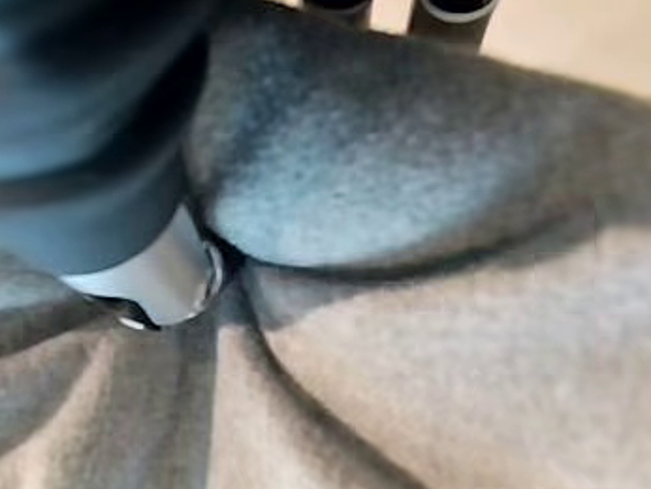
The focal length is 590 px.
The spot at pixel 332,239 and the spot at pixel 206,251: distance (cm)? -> 2.0
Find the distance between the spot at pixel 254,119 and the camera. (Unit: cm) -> 8.0
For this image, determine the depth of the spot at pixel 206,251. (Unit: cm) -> 9.2
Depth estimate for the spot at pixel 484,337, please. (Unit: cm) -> 9.0
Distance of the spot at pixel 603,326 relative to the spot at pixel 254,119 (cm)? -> 5.5
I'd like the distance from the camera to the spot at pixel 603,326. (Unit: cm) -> 8.9
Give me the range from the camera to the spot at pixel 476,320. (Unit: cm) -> 9.0
